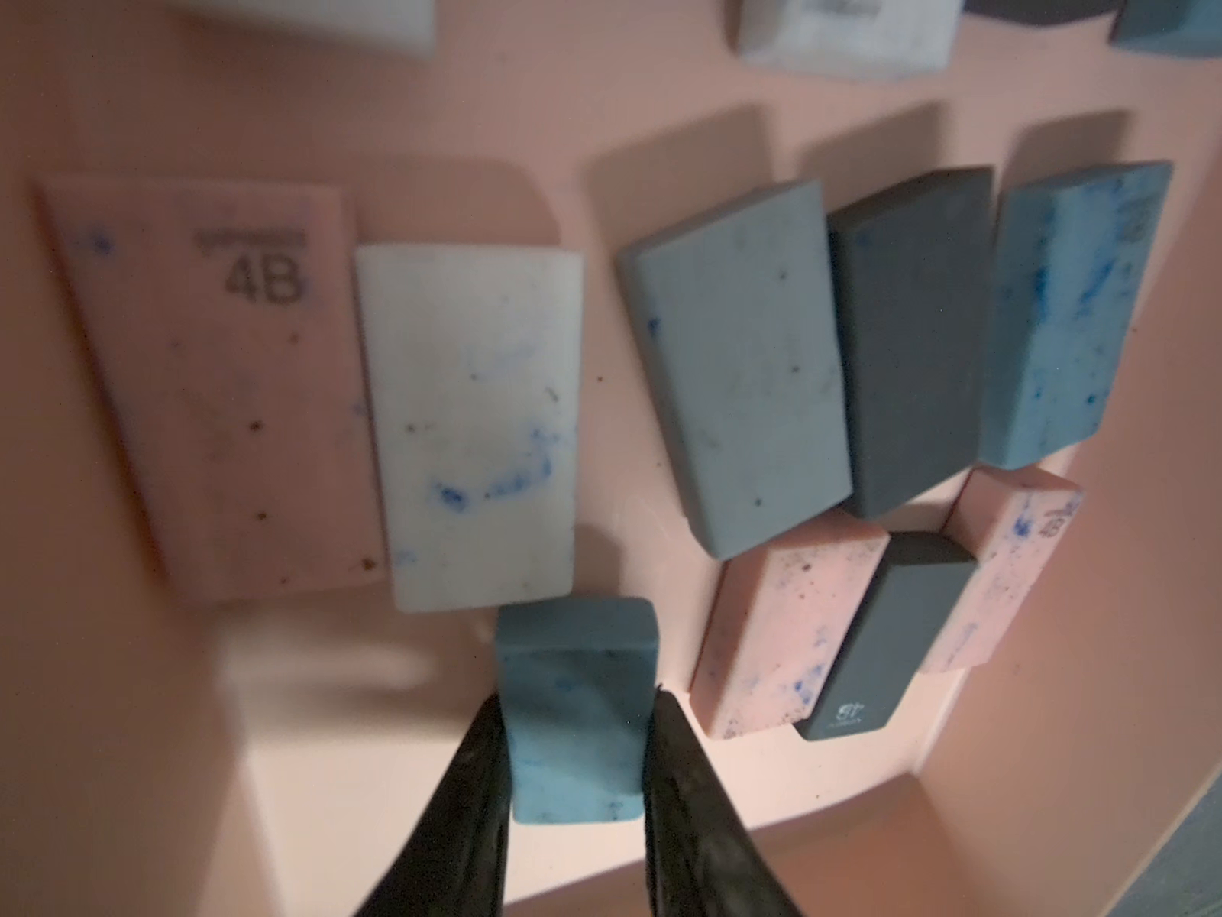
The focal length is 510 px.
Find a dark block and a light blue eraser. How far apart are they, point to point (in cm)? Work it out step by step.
Dark block: pixel (924, 571), depth ≈ 9.4 cm
Light blue eraser: pixel (1178, 33), depth ≈ 6.9 cm
Difference in the image plane ≈ 7.6 cm
Depth difference = 9.4 − 6.9 = 2.5 cm
Straight-line distance = √(difference in the image plane² + depth difference²) = √(7.6² + 2.5²) = 8.0 cm
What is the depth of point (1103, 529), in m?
0.107
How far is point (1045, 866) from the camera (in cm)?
12.1
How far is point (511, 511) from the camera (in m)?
0.066
